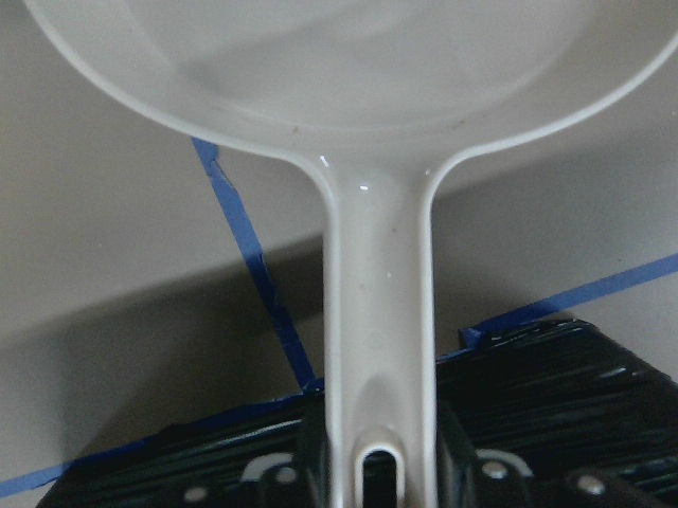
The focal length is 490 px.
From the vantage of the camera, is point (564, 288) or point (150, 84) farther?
point (564, 288)

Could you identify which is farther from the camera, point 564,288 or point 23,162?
point 564,288

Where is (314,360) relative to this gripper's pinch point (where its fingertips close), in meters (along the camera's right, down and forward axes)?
(-0.026, -0.003, 0.096)

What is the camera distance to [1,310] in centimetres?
23.7

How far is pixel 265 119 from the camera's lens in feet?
0.687

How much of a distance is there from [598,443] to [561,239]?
104mm

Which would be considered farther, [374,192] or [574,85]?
[574,85]

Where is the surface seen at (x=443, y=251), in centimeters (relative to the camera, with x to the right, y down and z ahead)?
(5.0, -0.2, 24.1)

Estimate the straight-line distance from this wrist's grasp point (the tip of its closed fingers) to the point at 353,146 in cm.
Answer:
10.0

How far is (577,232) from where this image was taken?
24.2 centimetres

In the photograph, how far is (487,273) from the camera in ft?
0.807

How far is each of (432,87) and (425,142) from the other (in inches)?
1.57

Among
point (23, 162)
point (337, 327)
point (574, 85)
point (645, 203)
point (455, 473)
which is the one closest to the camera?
point (455, 473)

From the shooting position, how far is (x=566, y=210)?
0.782 ft

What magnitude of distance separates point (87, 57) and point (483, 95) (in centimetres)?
15.8

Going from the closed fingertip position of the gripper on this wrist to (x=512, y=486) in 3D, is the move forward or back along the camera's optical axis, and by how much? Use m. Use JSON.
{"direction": "back", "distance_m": 0.054}

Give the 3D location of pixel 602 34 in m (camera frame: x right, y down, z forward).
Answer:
(0.102, -0.086, 0.191)

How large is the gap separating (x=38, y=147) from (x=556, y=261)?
0.248 meters

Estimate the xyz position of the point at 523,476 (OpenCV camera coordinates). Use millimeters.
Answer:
(41, 49, 109)

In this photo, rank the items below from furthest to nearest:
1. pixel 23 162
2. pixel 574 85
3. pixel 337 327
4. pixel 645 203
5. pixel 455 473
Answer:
pixel 645 203 > pixel 23 162 > pixel 574 85 > pixel 337 327 > pixel 455 473

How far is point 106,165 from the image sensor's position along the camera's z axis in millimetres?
219

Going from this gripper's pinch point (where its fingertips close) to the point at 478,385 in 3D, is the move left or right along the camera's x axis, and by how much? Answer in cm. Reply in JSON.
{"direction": "right", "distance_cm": 5.0}

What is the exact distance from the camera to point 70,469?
267 millimetres

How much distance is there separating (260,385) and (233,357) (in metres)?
0.022

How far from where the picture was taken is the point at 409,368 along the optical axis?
0.147m

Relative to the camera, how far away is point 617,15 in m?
0.186
